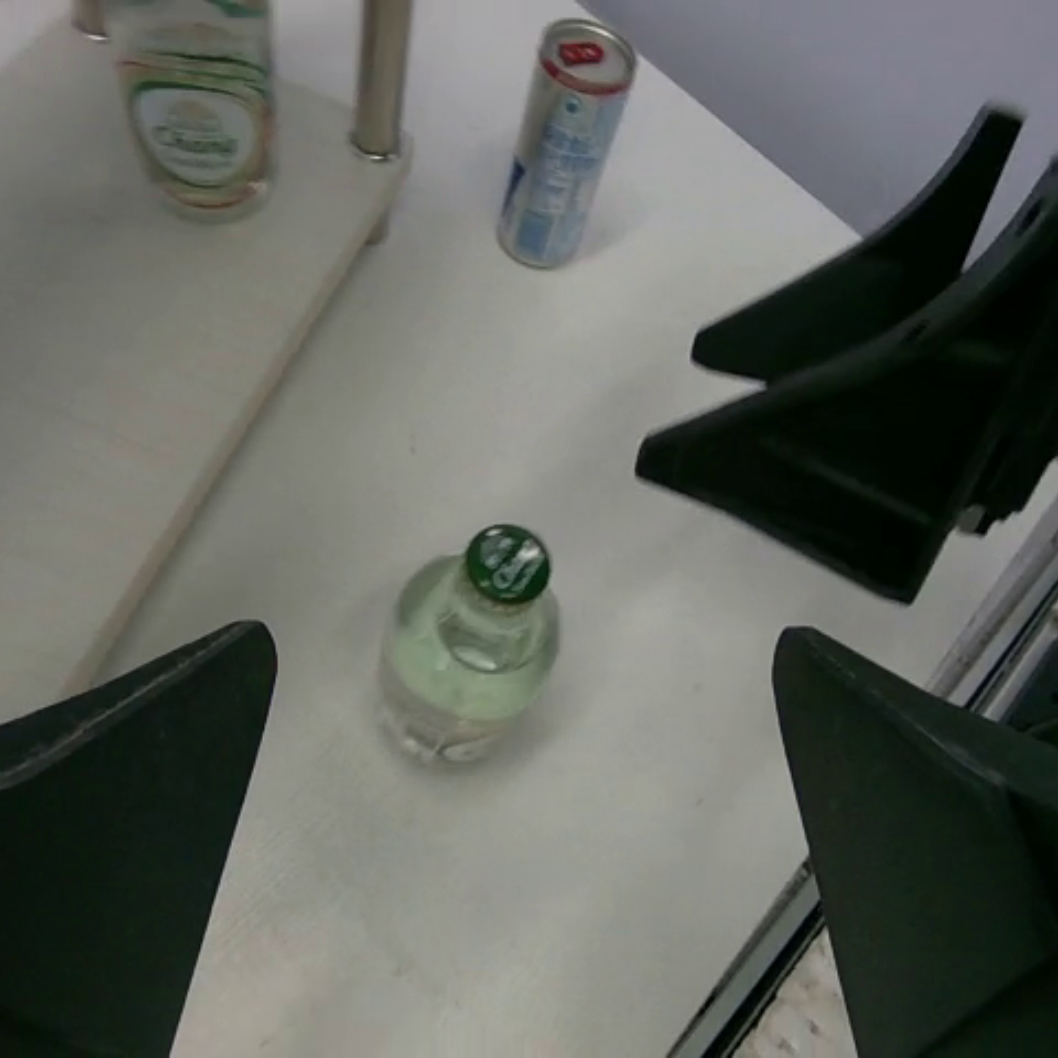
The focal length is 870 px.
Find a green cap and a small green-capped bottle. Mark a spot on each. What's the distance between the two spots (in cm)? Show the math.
Green cap: pixel (508, 560), depth ≈ 25.8 cm
Small green-capped bottle: pixel (472, 629), depth ≈ 27.9 cm
Difference in the image plane ≈ 2.6 cm
Depth difference = 27.9 - 25.8 = 2.1 cm
Straight-line distance = √(difference in the image plane² + depth difference²) = √(2.6² + 2.1²) = 3.3 cm
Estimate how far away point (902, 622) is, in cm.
49.0
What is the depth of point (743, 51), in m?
0.634
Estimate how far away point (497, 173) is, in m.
0.571
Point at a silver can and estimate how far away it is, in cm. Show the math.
Location: (587, 65)
Edges: (520, 133), (606, 155)
Size in pixels = √((606 - 520)² + (155 - 133)²) = 89 px
Physical size ≈ 4.8 cm
Depth = focal length × physical size / size in pixels = 870 × 4.8 / 89 = 46.9 cm
